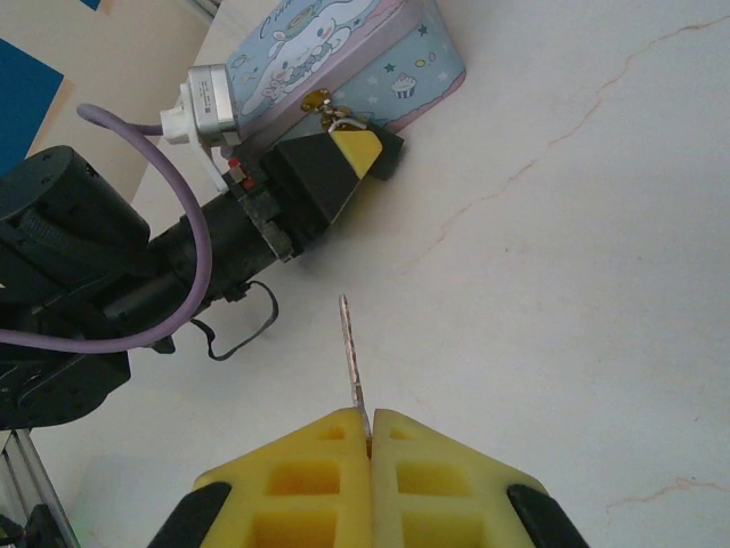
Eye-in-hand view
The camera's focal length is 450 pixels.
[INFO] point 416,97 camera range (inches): 12
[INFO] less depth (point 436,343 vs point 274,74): point 436,343
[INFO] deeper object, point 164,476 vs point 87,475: point 87,475
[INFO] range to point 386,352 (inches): 11
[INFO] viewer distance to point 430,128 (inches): 12
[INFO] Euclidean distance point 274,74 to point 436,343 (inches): 9
